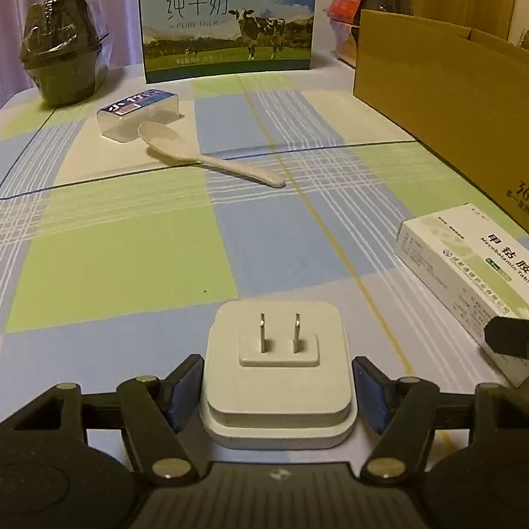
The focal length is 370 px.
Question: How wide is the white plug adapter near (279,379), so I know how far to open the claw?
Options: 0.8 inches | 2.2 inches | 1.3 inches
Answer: 2.2 inches

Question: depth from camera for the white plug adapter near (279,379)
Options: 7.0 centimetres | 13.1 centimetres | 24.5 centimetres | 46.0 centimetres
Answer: 13.1 centimetres

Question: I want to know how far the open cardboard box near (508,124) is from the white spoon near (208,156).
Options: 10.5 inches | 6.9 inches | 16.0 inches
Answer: 10.5 inches

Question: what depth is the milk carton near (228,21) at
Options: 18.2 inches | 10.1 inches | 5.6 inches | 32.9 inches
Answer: 18.2 inches

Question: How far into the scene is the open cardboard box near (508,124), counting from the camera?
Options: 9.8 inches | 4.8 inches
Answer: 9.8 inches

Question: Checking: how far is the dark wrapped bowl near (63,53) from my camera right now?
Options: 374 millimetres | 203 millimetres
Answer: 374 millimetres

